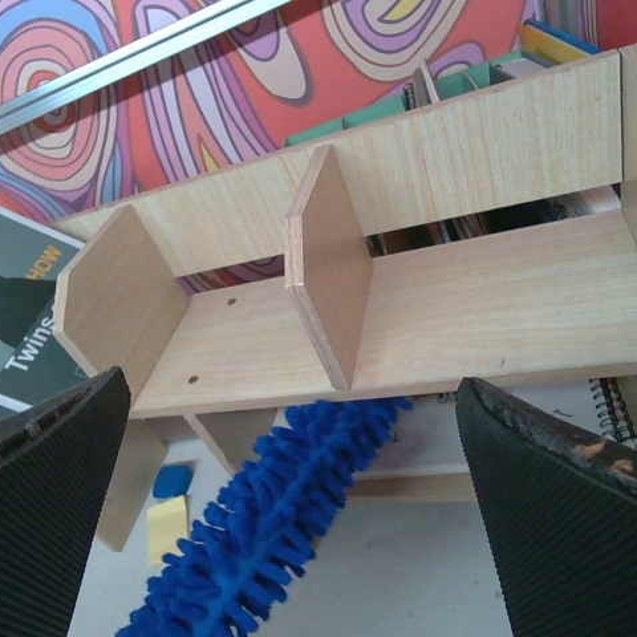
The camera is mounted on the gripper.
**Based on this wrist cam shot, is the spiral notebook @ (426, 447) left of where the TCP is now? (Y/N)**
N.

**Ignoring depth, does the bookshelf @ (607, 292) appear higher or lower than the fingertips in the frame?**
Higher.

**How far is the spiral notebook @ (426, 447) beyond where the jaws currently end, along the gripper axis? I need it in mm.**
111 millimeters.

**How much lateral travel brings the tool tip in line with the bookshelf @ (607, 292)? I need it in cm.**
18.8 centimeters right.

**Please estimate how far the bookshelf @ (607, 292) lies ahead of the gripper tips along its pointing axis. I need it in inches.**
5.4 inches.

